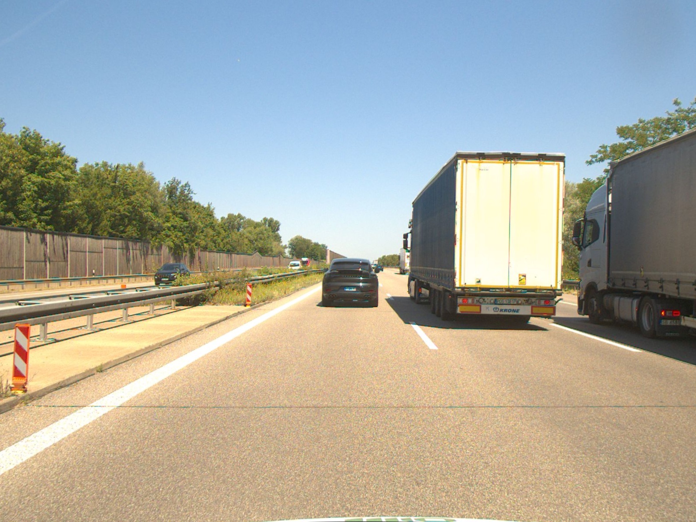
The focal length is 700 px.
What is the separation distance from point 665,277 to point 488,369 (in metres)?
6.66

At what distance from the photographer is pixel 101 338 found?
40.4 ft

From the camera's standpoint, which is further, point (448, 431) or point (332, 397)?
point (332, 397)

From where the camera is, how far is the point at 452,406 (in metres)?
7.46

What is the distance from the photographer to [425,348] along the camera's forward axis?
1235cm

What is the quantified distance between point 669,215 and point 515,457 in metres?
10.7

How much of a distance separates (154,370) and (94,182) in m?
65.7

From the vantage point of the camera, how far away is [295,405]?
296 inches

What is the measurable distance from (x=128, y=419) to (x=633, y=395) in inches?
223

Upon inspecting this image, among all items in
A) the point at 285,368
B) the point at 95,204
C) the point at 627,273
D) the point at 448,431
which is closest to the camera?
the point at 448,431

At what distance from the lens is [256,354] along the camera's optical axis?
11.4 meters

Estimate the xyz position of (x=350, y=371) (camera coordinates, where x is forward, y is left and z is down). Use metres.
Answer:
(9.81, -0.03, 1.47)

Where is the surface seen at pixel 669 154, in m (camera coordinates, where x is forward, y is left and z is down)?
(14.44, -6.68, -2.12)

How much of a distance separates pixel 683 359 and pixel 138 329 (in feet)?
33.0

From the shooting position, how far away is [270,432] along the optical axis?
20.5ft

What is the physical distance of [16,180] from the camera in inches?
2186

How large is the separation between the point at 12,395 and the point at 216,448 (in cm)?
276

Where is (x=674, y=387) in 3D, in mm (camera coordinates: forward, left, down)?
(8754, -4101, 1515)

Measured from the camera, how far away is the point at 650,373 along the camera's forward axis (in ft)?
32.2

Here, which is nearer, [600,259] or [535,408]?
[535,408]

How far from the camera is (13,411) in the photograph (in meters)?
7.10

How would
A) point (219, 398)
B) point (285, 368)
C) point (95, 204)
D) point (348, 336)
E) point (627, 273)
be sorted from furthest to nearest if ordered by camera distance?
1. point (95, 204)
2. point (627, 273)
3. point (348, 336)
4. point (285, 368)
5. point (219, 398)

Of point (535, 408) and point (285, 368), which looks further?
point (285, 368)
